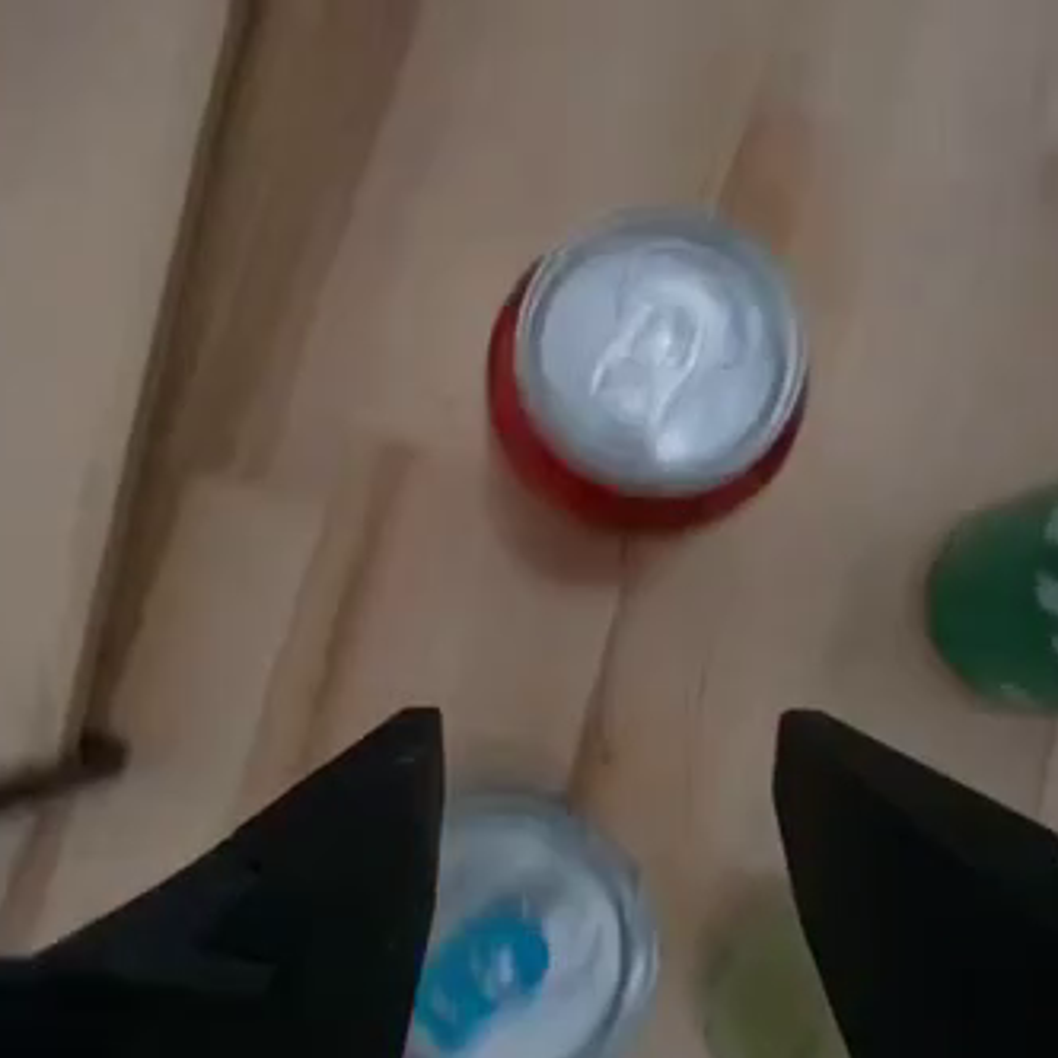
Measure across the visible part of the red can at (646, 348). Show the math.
True size ≈ 5.9 cm
Opposite edges: (646, 211), (646, 527)
Size in the image = 527 − 211 = 316 px
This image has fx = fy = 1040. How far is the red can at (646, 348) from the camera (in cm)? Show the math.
Distance from the camera = focal length × true size / size in the image = 1040 × 5.9 / 316 = 19.4 cm
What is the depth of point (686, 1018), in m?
0.30
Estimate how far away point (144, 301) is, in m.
0.27
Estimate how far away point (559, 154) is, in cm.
32.1
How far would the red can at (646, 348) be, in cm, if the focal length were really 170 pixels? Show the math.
Distance from the camera = focal length × true size / size in the image = 170 × 5.9 / 316 = 3.2 cm
